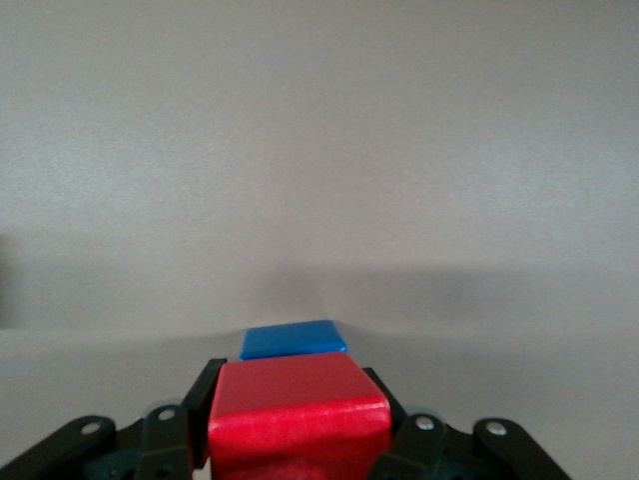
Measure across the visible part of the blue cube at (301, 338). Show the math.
True size ≈ 4.8 cm
Opposite edges: (242, 343), (341, 335)
Size in the image = √((341 - 242)² + (343 - 335)²) = 99 px
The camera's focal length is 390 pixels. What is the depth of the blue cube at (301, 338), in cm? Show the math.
Distance = focal length · true size / size in the image = 390 · 4.8 / 99 = 18.9 cm
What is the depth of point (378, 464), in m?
0.089
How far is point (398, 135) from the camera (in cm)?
22.6
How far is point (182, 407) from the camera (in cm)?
12.1
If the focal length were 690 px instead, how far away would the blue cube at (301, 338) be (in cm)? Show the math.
Distance = focal length · true size / size in the image = 690 · 4.8 / 99 = 33.5 cm
